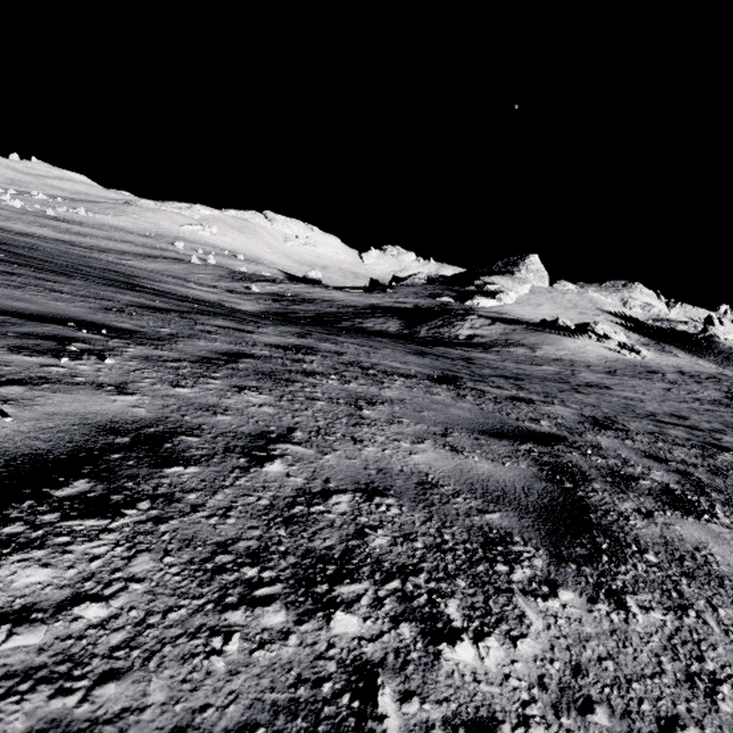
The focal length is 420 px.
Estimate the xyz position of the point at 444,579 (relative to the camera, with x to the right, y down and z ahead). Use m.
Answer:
(0.25, 0.67, 1.31)

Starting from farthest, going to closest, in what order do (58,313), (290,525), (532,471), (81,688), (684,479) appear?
(58,313) > (684,479) > (532,471) > (290,525) > (81,688)

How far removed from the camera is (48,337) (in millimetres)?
2981

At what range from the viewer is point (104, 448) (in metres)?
1.62

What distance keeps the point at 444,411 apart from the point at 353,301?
39.7 meters

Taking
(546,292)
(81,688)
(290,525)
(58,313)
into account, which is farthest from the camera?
(546,292)

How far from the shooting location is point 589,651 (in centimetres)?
115

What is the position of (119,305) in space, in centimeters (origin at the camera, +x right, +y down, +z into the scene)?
(-310, -76, 542)

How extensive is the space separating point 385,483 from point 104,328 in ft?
10.3

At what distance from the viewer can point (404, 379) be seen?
16.8 ft

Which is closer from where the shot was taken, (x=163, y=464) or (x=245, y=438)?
(x=163, y=464)

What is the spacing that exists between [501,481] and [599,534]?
53 cm

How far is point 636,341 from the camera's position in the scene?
52.7 m

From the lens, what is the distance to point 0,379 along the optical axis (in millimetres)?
2039

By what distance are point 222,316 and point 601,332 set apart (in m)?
28.6

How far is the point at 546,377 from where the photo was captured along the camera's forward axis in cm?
1346

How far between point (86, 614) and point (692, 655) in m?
1.65

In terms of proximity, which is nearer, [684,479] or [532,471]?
[532,471]

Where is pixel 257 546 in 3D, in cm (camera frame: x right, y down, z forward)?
(-32, 54, 125)

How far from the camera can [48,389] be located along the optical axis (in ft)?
6.78

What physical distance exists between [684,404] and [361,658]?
16.3 metres

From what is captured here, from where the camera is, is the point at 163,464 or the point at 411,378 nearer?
the point at 163,464

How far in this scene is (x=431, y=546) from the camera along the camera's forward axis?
1.48 metres
